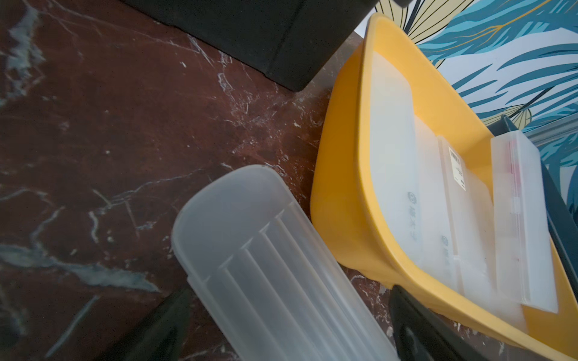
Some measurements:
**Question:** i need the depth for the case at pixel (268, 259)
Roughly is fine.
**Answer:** 13 centimeters

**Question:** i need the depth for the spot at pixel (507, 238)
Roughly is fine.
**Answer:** 23 centimeters

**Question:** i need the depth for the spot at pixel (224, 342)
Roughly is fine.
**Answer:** 11 centimeters

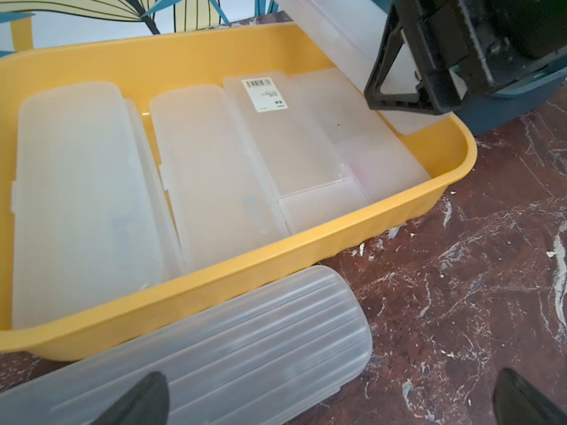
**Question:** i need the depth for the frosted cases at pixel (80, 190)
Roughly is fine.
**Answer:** 24 centimeters

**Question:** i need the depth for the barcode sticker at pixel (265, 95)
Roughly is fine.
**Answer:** 34 centimeters

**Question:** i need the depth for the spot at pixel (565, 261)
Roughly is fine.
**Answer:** 27 centimeters

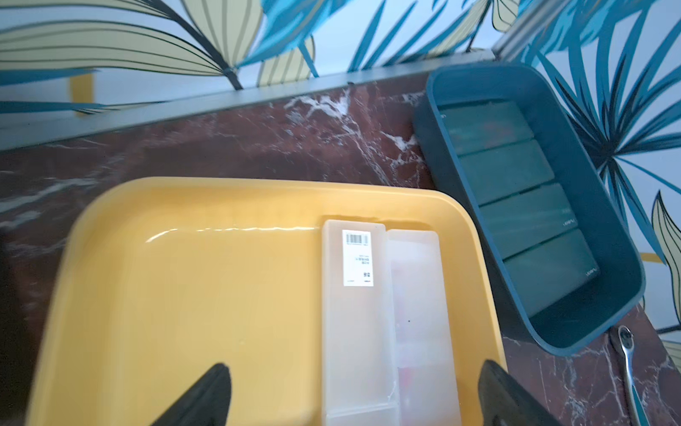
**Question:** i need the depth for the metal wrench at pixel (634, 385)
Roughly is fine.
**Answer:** 39 centimeters

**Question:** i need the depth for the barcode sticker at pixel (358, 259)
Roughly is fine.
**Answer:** 29 centimeters

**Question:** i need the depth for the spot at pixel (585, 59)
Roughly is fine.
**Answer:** 47 centimeters

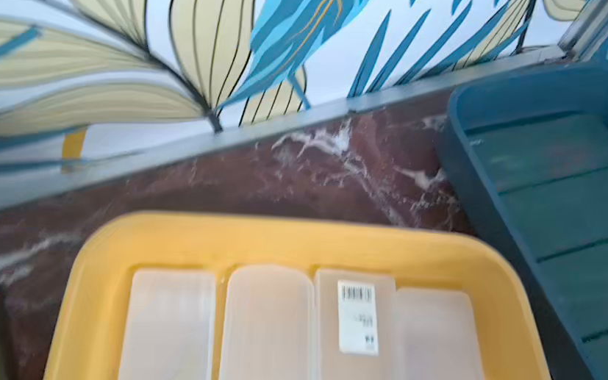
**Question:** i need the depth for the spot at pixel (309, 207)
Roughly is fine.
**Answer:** 49 centimeters

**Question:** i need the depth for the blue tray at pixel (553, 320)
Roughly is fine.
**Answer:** 41 centimeters

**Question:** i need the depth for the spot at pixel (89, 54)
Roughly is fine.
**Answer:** 40 centimeters

